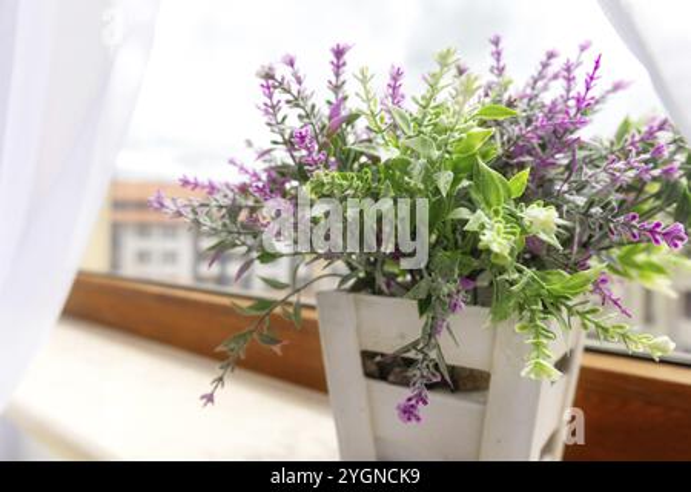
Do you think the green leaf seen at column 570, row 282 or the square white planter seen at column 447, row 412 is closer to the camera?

The green leaf

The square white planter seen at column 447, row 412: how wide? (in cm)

Approx. 10.9 cm

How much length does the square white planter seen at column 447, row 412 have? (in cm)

Approx. 16.9 cm

